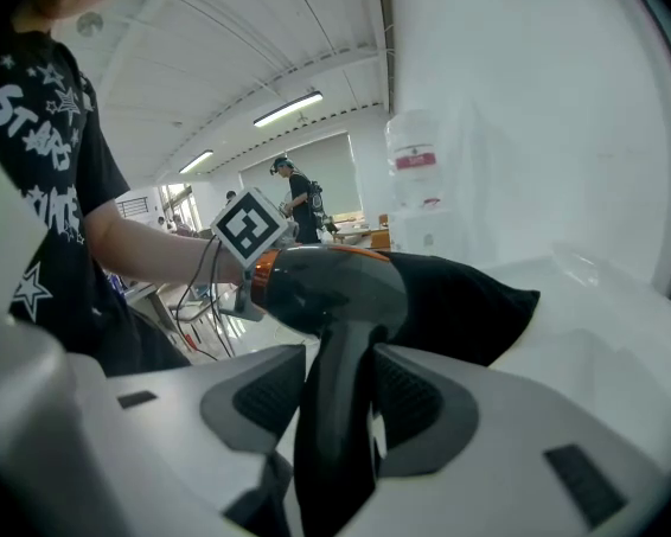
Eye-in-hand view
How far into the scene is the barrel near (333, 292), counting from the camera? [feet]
0.4 feet
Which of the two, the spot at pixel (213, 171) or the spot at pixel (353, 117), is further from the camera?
the spot at pixel (213, 171)
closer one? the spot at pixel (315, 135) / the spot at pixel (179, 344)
the spot at pixel (179, 344)
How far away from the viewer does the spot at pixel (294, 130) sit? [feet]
11.7 feet
